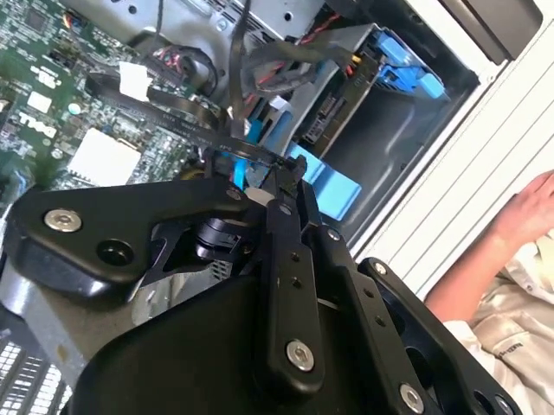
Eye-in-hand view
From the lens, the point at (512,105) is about 15.5 inches away.
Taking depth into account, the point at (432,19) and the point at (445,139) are 2.6 inches apart.
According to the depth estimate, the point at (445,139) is 7.8 inches from the camera.
